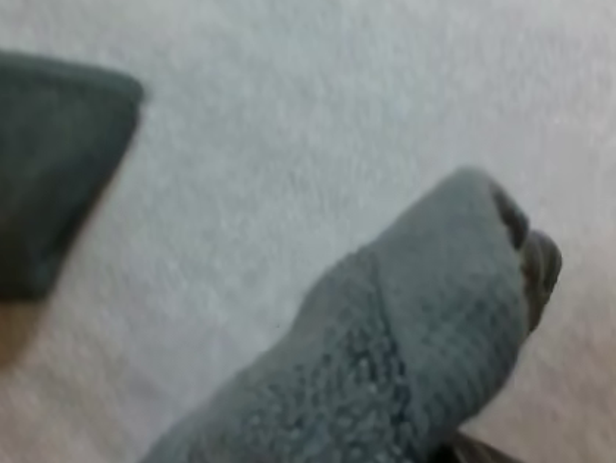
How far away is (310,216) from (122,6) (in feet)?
0.603

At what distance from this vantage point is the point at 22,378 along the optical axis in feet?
1.543

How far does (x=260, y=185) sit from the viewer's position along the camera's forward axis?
1.609 ft

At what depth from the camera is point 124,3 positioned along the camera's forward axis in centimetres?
54.8

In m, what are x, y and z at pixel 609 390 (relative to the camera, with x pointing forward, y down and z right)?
(0.426, 0.076, 0.144)

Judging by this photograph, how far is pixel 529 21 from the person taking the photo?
0.503 metres

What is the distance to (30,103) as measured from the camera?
19.83 inches

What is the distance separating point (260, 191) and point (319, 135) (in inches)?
1.79

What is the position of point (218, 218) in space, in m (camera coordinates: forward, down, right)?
(0.487, -0.007, -0.049)

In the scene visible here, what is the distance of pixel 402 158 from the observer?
48.4cm

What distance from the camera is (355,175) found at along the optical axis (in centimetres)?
48.5

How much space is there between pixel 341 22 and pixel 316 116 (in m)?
0.063

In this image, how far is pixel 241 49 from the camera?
524mm

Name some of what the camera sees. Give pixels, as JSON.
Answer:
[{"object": "gathered towel", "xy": [400, 372]}]

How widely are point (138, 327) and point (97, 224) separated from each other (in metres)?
0.065
